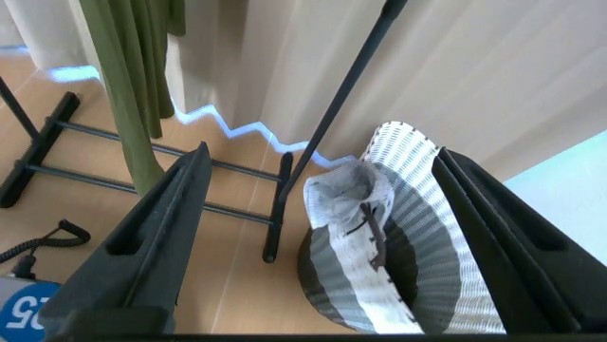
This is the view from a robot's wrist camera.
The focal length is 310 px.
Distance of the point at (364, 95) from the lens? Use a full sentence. Seen from the camera, the point at (364, 95) lies at a depth of 0.799 m.
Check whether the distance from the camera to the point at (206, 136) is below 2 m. yes
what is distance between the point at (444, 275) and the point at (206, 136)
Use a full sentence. The distance from the point at (444, 275) to the point at (206, 136) is 0.827 m.
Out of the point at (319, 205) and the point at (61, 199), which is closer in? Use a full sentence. Of the point at (319, 205) and the point at (61, 199), the shallower in depth is the point at (319, 205).
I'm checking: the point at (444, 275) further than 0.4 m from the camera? yes
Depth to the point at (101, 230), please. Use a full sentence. In camera coordinates, the point at (101, 230) has a depth of 0.816 m.
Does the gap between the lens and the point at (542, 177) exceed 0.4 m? yes
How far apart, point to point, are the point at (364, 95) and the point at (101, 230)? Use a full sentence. The vector from the point at (364, 95) to the point at (101, 230) has a length of 0.790 m.
